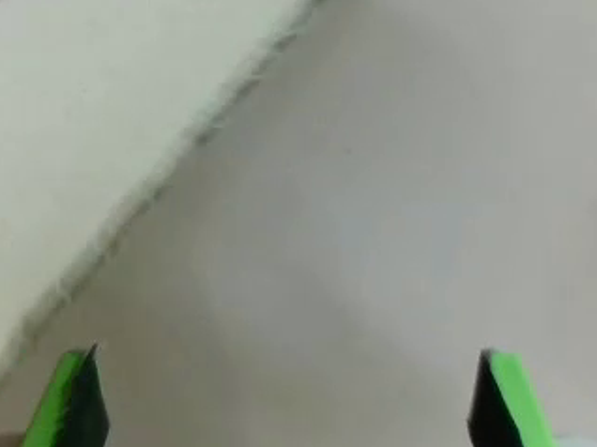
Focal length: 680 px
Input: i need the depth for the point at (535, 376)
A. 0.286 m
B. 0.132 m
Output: A. 0.286 m
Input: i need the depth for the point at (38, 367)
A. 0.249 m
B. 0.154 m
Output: A. 0.249 m
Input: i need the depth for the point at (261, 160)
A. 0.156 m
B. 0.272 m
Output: B. 0.272 m
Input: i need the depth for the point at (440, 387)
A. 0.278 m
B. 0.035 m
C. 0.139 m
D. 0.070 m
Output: A. 0.278 m
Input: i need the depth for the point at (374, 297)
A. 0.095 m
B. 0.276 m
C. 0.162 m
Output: B. 0.276 m
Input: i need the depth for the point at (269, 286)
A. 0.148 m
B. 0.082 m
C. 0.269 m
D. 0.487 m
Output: C. 0.269 m
